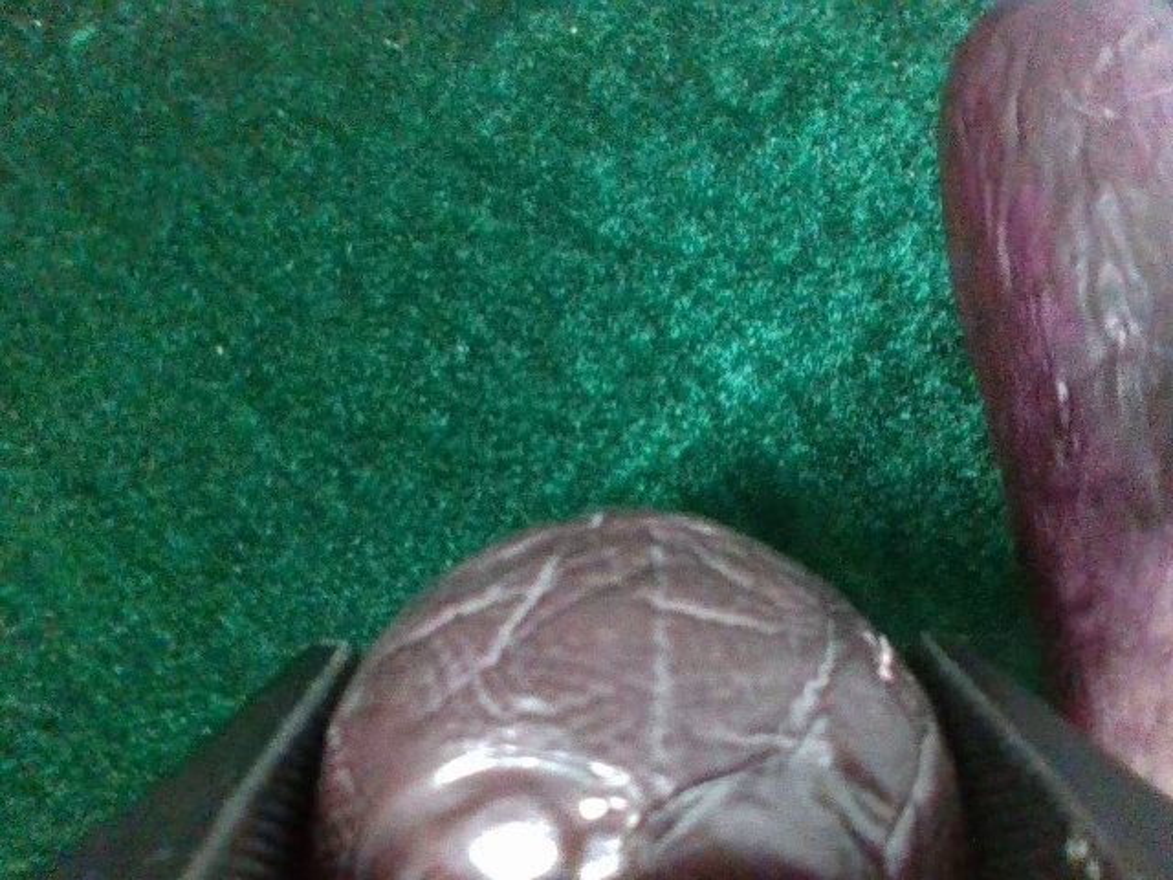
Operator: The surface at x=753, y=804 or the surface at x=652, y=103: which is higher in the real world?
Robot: the surface at x=753, y=804
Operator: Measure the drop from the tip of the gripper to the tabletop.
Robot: around 4.4 cm
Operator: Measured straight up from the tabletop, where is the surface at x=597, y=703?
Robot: around 8.9 cm
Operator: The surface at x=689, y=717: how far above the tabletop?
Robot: around 8.9 cm
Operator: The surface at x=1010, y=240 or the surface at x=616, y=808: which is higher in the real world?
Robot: the surface at x=616, y=808
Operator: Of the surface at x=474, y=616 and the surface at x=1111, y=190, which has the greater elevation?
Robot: the surface at x=474, y=616
